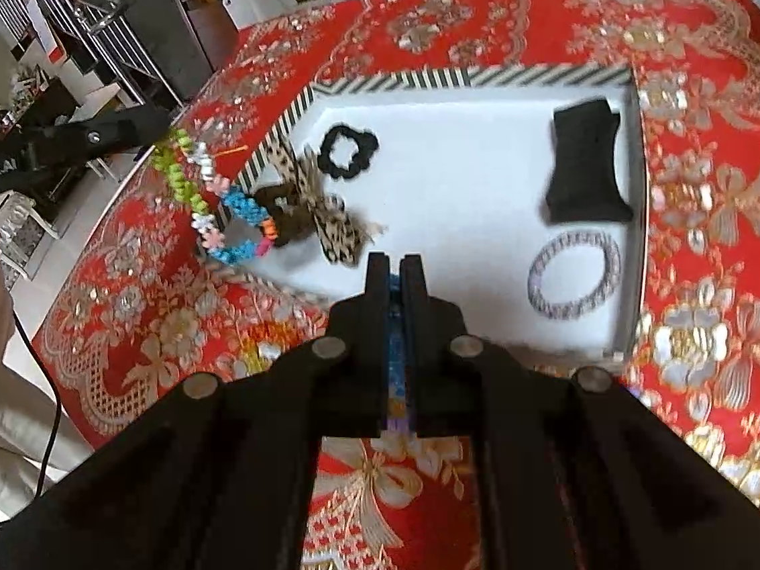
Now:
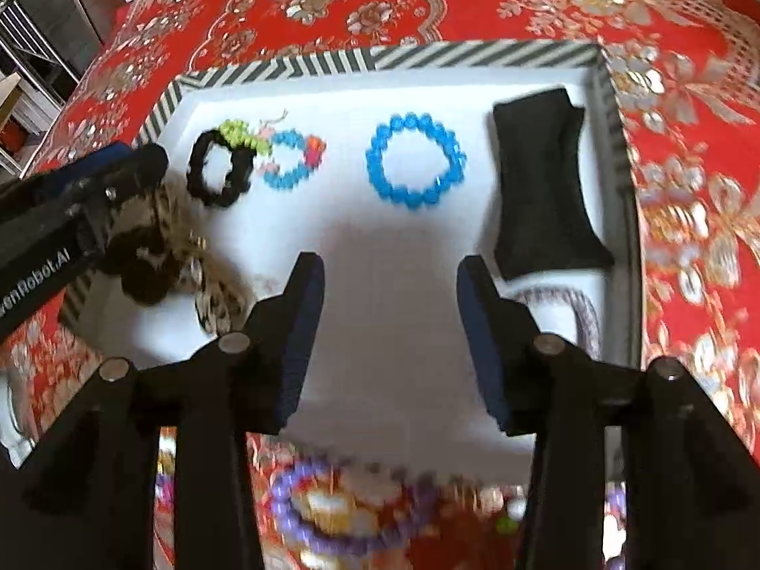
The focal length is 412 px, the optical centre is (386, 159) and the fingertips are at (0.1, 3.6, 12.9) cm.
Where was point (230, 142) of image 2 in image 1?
[357, 132]
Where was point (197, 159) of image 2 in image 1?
[326, 145]
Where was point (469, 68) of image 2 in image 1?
[539, 87]
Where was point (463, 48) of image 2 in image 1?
[535, 70]
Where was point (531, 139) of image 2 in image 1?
[579, 134]
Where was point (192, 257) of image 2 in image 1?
[321, 207]
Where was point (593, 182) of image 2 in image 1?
[624, 165]
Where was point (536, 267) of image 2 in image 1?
[576, 218]
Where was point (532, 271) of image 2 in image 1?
[573, 221]
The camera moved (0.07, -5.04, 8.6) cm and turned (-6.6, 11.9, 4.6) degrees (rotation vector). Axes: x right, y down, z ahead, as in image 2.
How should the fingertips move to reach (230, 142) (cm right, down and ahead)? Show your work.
Same point in image 1: (357, 132)
Lens distortion: small
Corrected for the turn = (357, 132) rotated by (6.6, -11.9, -4.6) degrees = (263, 88)
Parallax in y = 88 − 142 = -54 px
Pixels from centre = 88 − 159 = -71 px
Depth = (focal length × move down − pixels from centre × move ahead) / parallax = (412 × (-5.04) − (-71) × 8.6) / (-54) = (-2076.48 − (-610.6)) / (-54) = -1465.88 / (-54) = 27.1 cm
Right of the camera ≈ -10.9 cm
Down from the camera ≈ -1.1 cm
From the fingertips = (right, down, depth) − fingertips = (-10.9, -1.1, 27.1) − (0.1, 3.6, 12.9) = (-11.0, -4.7, 14.2) cm
Would the fingertips close on that exact spot? no
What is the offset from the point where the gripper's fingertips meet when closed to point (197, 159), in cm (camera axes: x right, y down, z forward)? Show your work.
Same point in image 1: (326, 145)
Lens distortion: small
Corrected for the turn = (326, 145) rotated by (6.6, -11.9, -4.6) degrees = (230, 104)
Parallax in y = 104 − 159 = -55 px
Pixels from centre = 104 − 159 = -55 px
Depth = (focal length × move down − pixels from centre × move ahead) / parallax = (412 × (-5.04) − (-55) × 8.6) / (-55) = (-2076.48 − (-473)) / (-55) = -1603.48 / (-55) = 29.2 cm
Right of the camera ≈ -14.5 cm
Down from the camera ≈ 0.0 cm
From the fingertips = (right, down, depth) − fingertips = (-14.5, 0.0, 29.2) − (0.1, 3.6, 12.9) = (-14.6, -3.6, 16.3) cm
Would the fingertips close on that exact spot? no
